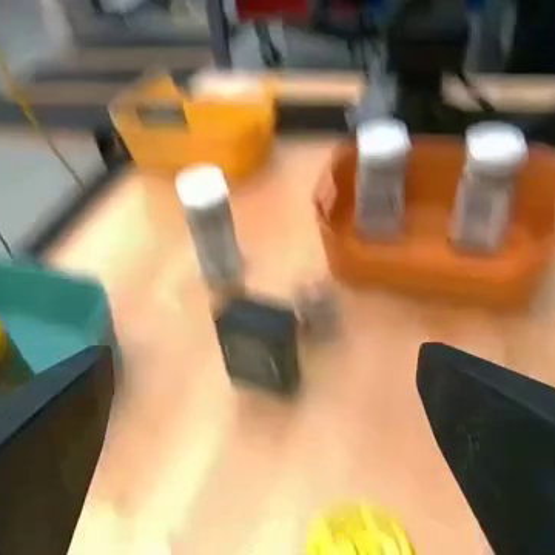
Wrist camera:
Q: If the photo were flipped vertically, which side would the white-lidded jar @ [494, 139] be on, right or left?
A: right
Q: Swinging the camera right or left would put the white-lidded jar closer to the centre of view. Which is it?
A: right
